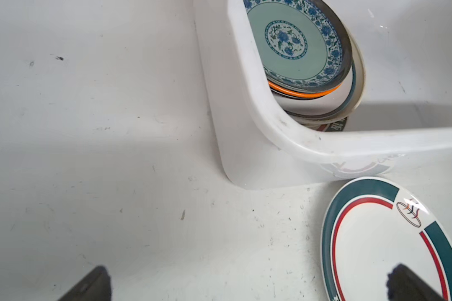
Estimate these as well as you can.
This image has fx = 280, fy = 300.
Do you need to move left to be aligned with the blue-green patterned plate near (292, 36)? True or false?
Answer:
False.
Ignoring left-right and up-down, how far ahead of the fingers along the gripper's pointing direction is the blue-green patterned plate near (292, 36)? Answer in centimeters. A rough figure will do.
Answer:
28 centimeters.
